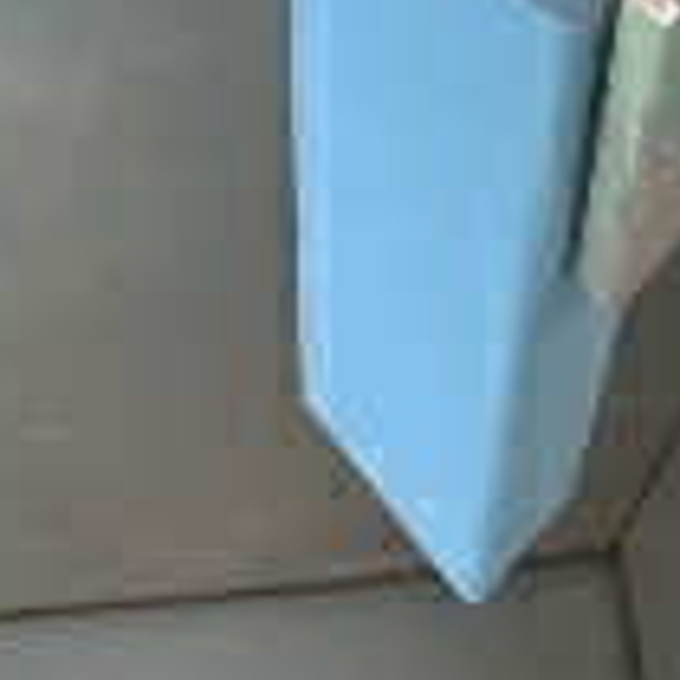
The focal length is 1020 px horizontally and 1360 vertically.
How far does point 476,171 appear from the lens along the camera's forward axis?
13.0 cm

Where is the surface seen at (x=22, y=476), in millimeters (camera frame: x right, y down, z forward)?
(-113, 36, 373)

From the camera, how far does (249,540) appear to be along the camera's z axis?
14.88 inches

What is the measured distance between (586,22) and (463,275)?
41mm

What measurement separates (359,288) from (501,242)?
3.9 cm

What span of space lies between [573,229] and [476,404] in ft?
0.10

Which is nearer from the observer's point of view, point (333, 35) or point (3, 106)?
point (333, 35)

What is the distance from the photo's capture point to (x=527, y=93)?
115 millimetres

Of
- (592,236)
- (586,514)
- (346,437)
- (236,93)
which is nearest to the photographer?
(592,236)

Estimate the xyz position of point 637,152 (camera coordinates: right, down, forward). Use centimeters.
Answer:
(3.4, -1.6, 11.2)

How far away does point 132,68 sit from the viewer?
345 millimetres

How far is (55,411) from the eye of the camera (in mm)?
368

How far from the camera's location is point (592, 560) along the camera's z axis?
38.5 centimetres

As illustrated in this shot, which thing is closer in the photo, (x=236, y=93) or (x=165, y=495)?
(x=236, y=93)

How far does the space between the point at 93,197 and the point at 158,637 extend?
124 mm

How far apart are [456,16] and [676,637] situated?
27.2 centimetres

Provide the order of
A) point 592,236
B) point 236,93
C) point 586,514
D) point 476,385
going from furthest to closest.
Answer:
1. point 586,514
2. point 236,93
3. point 476,385
4. point 592,236

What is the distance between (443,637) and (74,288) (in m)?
0.16

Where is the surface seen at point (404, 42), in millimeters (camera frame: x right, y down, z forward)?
(8, -29, 130)

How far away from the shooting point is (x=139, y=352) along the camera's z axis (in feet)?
1.19

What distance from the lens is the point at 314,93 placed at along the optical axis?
15.2cm

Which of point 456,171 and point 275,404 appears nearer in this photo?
point 456,171

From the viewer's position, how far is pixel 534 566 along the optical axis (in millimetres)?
386
